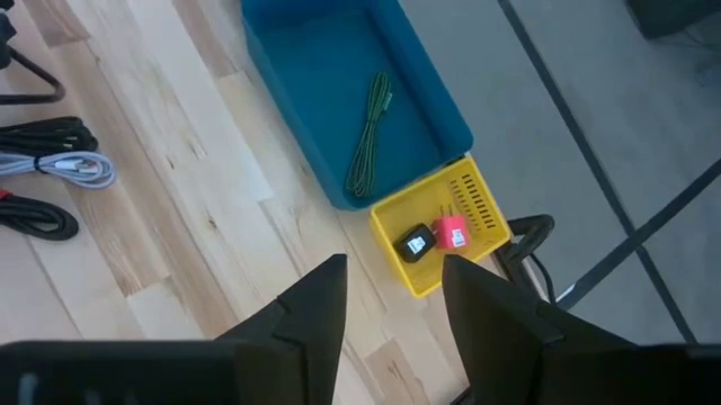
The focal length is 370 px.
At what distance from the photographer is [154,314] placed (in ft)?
1.17

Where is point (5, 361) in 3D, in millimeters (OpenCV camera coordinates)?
(-35, 15, 35)

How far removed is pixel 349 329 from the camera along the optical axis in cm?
41.8

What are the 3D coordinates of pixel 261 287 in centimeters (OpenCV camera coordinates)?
(-11.0, 8.9, 39.4)

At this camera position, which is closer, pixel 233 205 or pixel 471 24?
pixel 233 205

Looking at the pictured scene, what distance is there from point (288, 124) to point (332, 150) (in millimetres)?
62

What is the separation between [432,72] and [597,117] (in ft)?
5.93

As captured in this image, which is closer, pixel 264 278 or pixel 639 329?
pixel 264 278

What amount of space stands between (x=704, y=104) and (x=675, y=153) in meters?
0.48

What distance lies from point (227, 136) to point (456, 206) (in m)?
0.30

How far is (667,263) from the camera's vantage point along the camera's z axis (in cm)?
182.6

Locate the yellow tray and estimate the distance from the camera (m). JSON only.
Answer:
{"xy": [415, 209], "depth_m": 0.471}

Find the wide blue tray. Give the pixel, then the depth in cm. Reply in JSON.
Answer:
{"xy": [337, 78], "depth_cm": 47.1}

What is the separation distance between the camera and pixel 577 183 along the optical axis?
171.8 cm

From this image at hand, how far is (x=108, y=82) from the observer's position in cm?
38.1

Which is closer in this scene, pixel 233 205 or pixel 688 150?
pixel 233 205

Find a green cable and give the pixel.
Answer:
(372, 124)

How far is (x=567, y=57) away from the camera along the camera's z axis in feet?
6.06

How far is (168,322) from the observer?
35.9 cm

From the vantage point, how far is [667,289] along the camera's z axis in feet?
5.88
